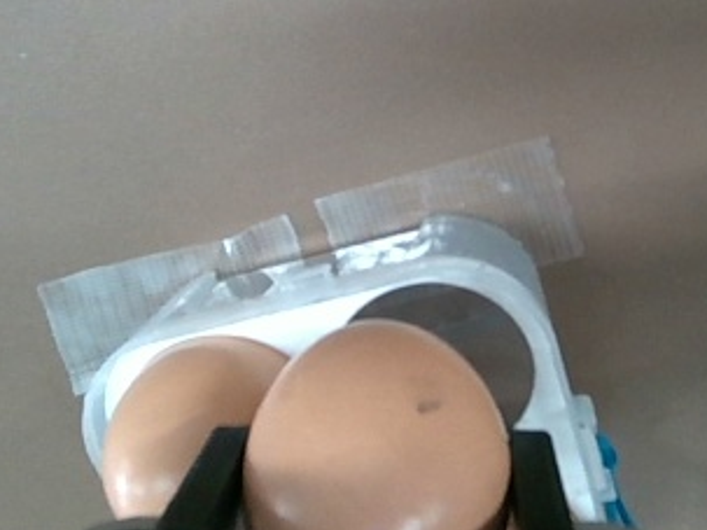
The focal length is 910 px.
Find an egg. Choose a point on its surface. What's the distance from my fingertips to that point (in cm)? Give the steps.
Where the fingertips would meet: pixel (384, 479), depth ≈ 16.4 cm
Egg: pixel (379, 461), depth ≈ 13.2 cm
Forward = object depth - fingertip depth = 13.2 - 16.4 = -3.2 cm
Right of the fingertips ≈ 0.1 cm
Down from the fingertips ≈ -1.4 cm
Straight-line distance = √(forward² + right² + down²) = √((-3.2)² + 0.1² + (-1.4)²) = 3.5 cm
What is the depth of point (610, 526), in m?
0.129
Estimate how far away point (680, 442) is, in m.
0.222
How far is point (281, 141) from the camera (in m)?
0.208
